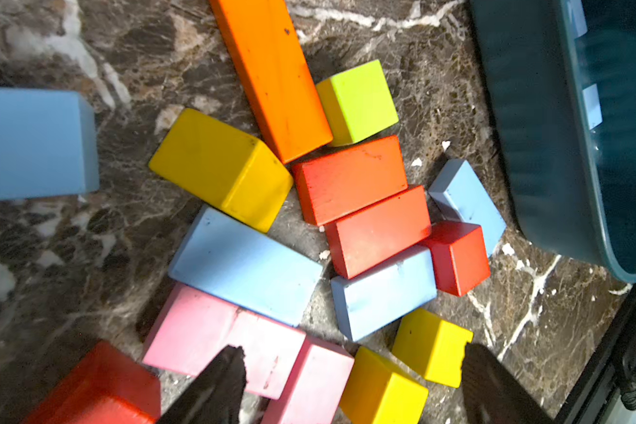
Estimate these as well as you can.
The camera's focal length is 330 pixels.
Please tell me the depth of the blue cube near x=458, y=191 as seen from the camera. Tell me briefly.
20.2 centimeters.
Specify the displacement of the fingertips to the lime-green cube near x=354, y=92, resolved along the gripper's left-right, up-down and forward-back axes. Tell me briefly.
The fingertips need to go 0.3 centimeters right, 5.2 centimeters up and 8.6 centimeters forward.
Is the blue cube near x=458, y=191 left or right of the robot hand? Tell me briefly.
Should be right.
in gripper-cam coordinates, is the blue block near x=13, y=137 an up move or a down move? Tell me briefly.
Up, as the camera sees it.
